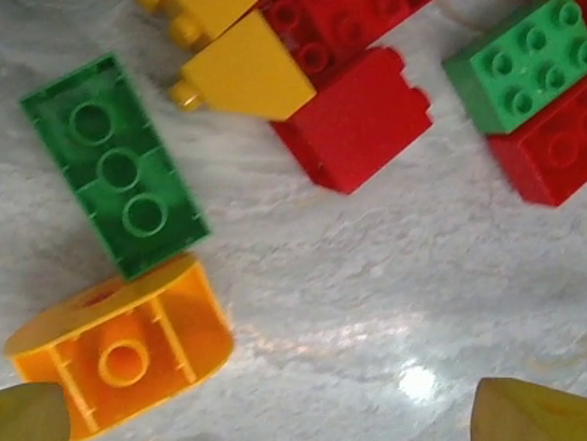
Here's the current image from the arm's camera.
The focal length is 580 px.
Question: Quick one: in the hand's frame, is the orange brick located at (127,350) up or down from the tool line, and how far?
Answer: 4.1 cm down

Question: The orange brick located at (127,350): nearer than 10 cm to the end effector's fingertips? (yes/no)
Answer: yes

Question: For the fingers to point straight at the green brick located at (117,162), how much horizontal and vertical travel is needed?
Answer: 4.6 cm to the left / 0.3 cm up

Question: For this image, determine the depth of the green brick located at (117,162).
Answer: approx. 17.9 cm

